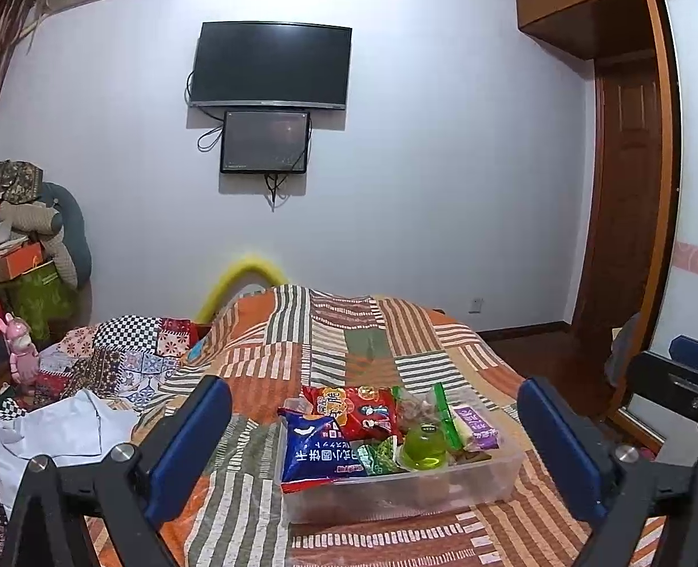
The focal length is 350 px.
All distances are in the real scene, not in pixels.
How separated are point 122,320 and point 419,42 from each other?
1.810 m

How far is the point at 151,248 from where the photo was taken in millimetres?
1489

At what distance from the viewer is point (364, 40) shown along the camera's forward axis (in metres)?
1.424

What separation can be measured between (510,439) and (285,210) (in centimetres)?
144.8

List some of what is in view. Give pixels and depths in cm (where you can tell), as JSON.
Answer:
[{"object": "purple pack", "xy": [476, 424], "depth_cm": 35.3}, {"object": "clear plastic box", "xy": [404, 499]}, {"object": "red bag", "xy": [359, 410], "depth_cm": 39.1}, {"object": "pink toy", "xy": [21, 356]}, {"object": "blue bag", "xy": [313, 453], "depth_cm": 29.2}, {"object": "green jelly cup", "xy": [424, 450], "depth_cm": 32.0}]

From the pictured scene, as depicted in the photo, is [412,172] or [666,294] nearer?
[666,294]

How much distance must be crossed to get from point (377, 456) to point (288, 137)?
139.6 cm

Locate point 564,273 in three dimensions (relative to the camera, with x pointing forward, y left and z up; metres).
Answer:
(2.102, -1.480, 0.068)

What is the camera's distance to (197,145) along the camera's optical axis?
1.415 m

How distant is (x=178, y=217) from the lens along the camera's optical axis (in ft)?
4.870

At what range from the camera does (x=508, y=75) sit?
162.1 cm

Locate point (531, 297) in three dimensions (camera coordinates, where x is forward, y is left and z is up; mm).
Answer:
(2088, -1191, -97)

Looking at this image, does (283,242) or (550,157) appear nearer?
(283,242)

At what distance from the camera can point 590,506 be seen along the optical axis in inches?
2.25

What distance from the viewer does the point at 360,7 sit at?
53.56 inches

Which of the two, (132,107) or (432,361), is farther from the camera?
(132,107)

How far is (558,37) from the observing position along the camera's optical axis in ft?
4.882

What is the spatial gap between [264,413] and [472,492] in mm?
313
